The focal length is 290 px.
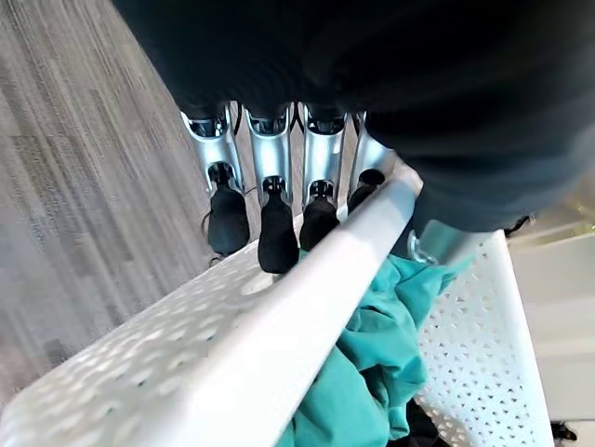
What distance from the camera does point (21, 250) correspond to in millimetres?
533

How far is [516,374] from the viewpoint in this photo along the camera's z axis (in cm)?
22.2

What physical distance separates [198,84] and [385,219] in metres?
0.066

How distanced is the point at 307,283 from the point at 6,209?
28.07 inches

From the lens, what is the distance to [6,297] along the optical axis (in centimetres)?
49.9

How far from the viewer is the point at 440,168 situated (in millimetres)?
73

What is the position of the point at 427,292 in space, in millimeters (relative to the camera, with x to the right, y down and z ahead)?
(88, 38, 208)

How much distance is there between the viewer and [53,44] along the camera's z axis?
2.180 ft

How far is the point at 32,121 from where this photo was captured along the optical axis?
0.596 meters

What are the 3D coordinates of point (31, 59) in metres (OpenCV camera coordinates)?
(-0.590, -0.391, 0.620)

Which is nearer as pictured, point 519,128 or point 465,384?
point 519,128

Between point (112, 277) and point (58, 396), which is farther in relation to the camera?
point (112, 277)

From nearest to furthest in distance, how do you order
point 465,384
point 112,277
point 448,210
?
point 448,210, point 465,384, point 112,277

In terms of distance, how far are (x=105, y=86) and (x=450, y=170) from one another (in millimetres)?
938

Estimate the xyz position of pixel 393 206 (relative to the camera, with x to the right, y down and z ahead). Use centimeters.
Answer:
(3.1, -1.2, 10.0)

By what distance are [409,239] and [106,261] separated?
2.363ft

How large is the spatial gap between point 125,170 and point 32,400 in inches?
31.39

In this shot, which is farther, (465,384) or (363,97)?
(465,384)

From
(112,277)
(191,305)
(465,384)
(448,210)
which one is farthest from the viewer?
(112,277)

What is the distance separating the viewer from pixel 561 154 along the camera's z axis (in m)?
0.061

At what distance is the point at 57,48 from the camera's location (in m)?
0.667

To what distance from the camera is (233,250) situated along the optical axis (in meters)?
0.129

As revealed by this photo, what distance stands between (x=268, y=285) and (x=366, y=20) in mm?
67
